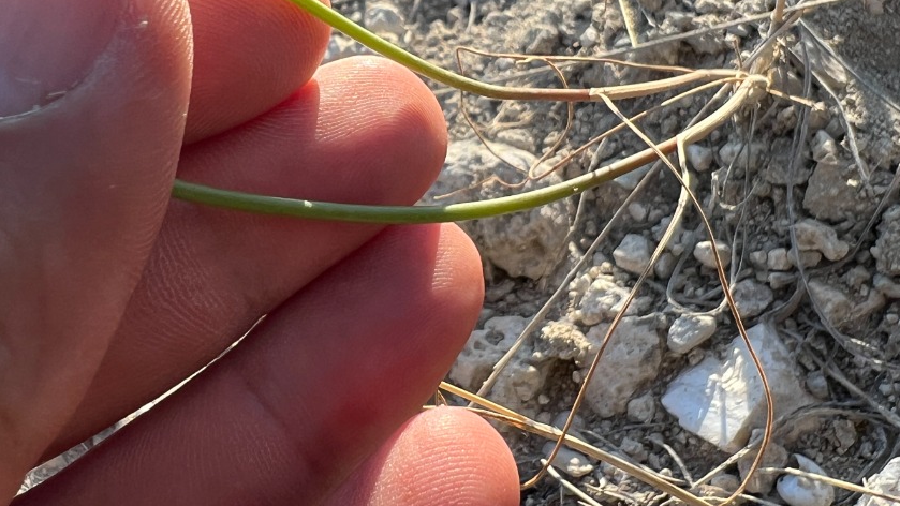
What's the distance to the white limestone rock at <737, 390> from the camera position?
260 millimetres
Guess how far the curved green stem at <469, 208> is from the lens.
227 millimetres
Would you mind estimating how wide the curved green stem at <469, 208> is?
2 millimetres
